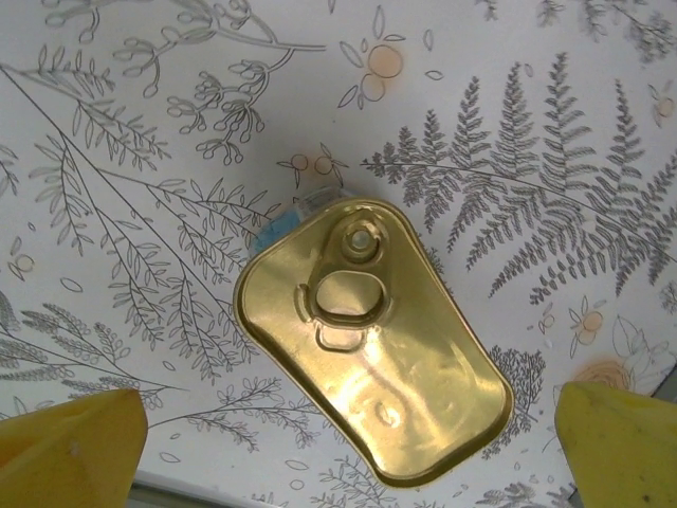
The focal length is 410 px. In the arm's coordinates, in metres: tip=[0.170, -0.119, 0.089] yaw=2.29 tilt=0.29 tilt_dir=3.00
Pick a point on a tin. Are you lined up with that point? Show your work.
Tin: at (344, 301)
Going straight down, the gripper lands at: (327, 347)
Error right in the picture ~ 0.005 m
Error up in the picture ~ 0.014 m
Picture right, in the arm's axes = (cos(yaw), sin(yaw)) = (cos(2.29), sin(2.29)) = (-0.659, 0.752)
Picture up, in the arm's axes = (-sin(yaw), cos(yaw)) = (-0.752, -0.659)
Move = error right * picture right + error up * picture up = 0.005 * (-0.659, 0.752) + 0.014 * (-0.752, -0.659) = (-0.014, -0.005) m
New position = tip + move = (0.170, -0.119) + (-0.014, -0.005) = (0.156, -0.124) m
Distance to move = sqrt((-0.014)**2 + (-0.005)**2) = 0.015 m
Lined up (within 0.02 m)? 0.015 < 0.02, so yes
